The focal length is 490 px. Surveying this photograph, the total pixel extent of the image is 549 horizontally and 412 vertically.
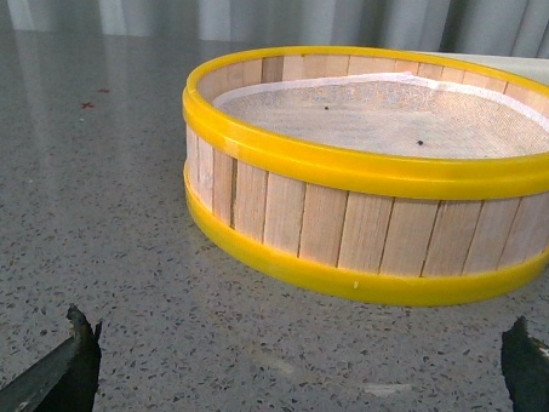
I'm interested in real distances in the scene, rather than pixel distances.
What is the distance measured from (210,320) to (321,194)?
6.9 cm

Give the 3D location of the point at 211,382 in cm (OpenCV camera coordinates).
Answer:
(-2.2, 6.3, 16.7)

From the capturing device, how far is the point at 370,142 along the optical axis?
30.9 centimetres

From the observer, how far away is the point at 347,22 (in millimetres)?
731

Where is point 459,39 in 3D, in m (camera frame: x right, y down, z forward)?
(0.279, -0.250, 0.761)

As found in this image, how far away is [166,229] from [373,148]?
13.3 centimetres

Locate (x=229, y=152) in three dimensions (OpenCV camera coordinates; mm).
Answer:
(-20, -23, 212)

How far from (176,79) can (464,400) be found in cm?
45.7

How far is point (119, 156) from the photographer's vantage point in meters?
0.337

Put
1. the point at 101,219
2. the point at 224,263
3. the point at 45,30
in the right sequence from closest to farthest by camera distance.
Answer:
1. the point at 224,263
2. the point at 101,219
3. the point at 45,30

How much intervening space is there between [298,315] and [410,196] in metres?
0.066

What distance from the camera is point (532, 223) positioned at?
0.210 metres

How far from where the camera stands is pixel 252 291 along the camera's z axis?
215 millimetres

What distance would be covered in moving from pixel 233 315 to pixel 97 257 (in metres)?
0.078

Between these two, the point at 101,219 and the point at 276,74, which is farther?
the point at 276,74

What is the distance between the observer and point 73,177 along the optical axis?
30.6 centimetres

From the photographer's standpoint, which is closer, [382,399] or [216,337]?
[382,399]

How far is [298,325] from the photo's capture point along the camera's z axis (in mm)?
197

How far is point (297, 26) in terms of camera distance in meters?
0.750

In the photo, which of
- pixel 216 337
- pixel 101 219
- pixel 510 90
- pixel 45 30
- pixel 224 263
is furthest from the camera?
pixel 45 30

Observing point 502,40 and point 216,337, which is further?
point 502,40

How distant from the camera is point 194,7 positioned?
73.5 centimetres
